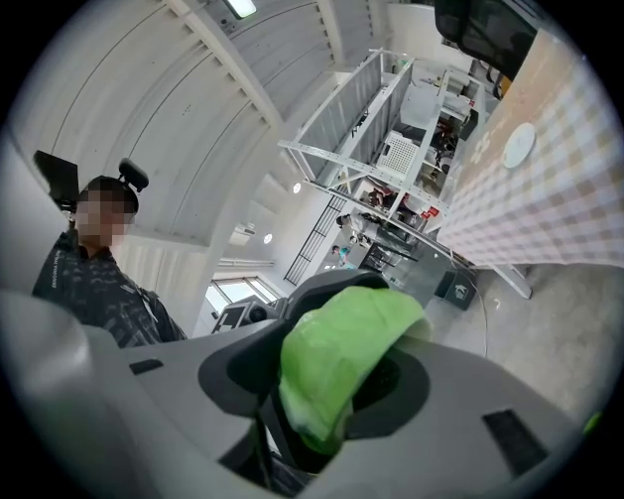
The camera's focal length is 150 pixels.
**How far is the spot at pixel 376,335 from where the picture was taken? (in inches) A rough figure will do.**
About 3 in.

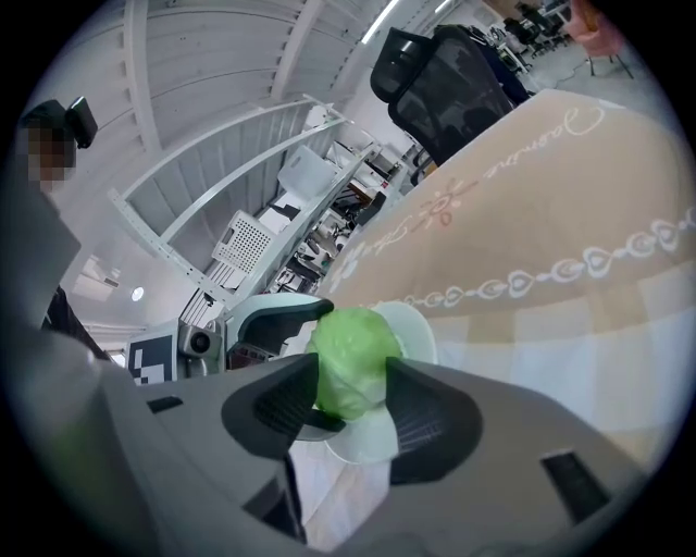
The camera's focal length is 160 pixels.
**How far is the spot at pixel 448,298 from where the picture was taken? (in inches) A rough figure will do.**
About 5 in.

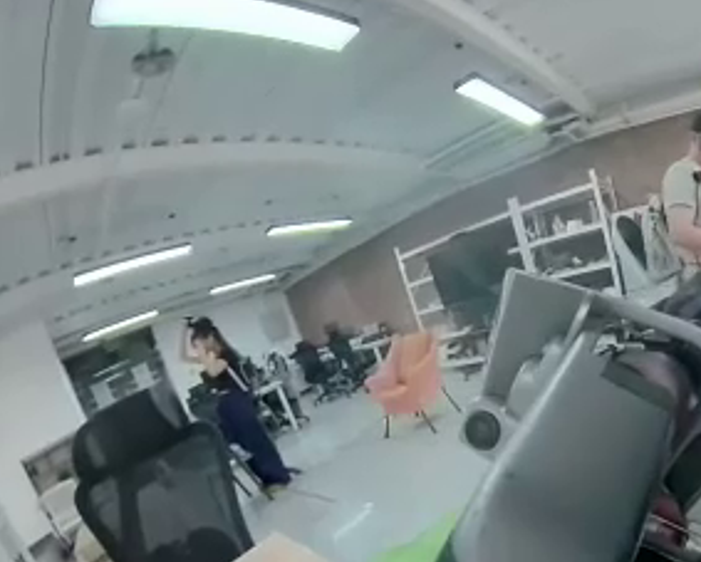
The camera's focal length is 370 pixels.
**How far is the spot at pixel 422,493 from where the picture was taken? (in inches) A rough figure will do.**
About 80 in.

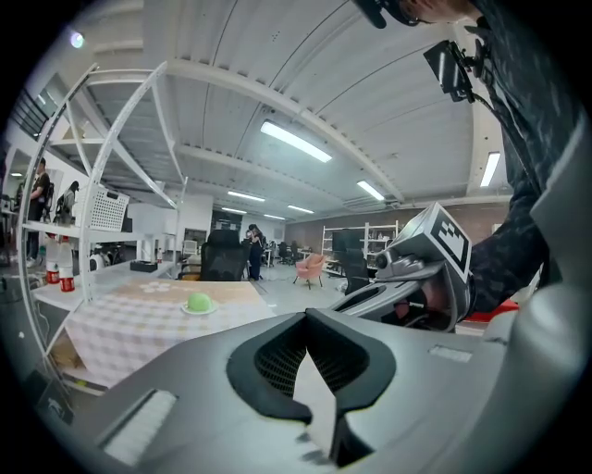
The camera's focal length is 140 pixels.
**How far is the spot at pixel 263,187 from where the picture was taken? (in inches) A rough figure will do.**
About 165 in.

